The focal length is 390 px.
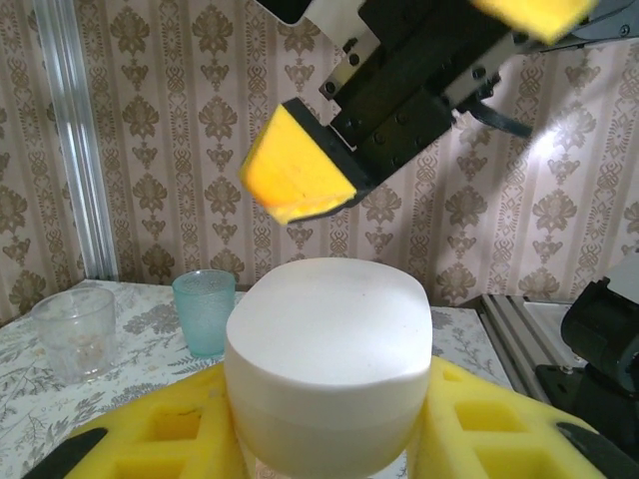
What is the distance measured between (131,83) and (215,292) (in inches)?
16.88

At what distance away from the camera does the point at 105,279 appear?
76.5 centimetres

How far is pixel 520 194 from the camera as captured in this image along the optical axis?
628 millimetres

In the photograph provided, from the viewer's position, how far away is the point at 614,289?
1.139ft

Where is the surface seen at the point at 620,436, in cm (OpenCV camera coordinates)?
(27.4, 18.1, 35.5)

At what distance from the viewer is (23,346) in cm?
51.9

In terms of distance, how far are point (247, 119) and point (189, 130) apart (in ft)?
0.350

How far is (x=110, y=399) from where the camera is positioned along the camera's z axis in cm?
42.8

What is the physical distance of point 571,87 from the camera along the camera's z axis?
0.571 metres

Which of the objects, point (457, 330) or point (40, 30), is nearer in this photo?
point (457, 330)

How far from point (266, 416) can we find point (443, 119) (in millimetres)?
156

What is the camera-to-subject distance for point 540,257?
0.656 m

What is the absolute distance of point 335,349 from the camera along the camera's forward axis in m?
0.065

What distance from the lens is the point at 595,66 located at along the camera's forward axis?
559mm

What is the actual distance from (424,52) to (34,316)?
0.472 metres

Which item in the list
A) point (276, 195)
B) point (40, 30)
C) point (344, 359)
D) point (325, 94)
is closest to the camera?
point (344, 359)

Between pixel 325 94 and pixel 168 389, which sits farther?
pixel 325 94

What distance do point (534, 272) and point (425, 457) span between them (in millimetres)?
696

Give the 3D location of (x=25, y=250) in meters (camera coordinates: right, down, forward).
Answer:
(-0.475, 0.017, 0.614)

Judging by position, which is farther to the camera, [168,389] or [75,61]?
[75,61]

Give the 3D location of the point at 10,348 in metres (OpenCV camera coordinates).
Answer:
(-0.417, 0.145, 0.514)

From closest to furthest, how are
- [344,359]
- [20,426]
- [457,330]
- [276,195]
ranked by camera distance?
1. [344,359]
2. [276,195]
3. [20,426]
4. [457,330]

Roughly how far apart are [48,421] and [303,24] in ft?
2.000
